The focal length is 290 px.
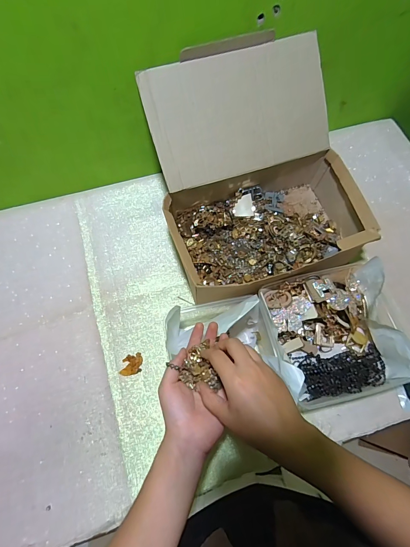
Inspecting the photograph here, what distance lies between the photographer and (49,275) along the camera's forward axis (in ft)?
1.861

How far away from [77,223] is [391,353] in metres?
0.620

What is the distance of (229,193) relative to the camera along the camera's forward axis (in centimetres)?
58.9

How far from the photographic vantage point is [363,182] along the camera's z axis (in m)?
0.653

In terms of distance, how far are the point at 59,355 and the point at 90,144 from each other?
392mm

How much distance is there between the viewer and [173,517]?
284mm

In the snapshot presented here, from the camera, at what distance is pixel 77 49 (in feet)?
1.401

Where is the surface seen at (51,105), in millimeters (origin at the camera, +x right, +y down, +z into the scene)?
(-247, -269, 473)

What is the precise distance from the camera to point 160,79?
1.542 ft

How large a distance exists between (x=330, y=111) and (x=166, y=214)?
0.468m

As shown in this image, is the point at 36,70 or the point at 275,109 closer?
the point at 36,70

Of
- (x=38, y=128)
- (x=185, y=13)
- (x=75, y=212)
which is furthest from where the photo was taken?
(x=75, y=212)

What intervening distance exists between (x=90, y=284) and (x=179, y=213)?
22.0cm

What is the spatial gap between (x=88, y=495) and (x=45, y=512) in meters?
0.061

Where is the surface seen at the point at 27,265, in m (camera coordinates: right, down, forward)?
(-0.346, -0.015, 0.574)

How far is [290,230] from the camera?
57.3 cm

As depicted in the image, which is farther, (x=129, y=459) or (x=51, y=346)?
(x=51, y=346)

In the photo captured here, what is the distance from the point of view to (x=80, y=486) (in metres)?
0.430

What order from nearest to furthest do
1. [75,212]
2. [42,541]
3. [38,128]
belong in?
1. [42,541]
2. [38,128]
3. [75,212]

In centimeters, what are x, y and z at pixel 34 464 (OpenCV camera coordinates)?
(-25.6, 28.6, 44.1)

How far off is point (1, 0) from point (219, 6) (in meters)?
0.289

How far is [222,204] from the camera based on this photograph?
0.602m

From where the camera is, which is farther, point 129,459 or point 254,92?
point 254,92
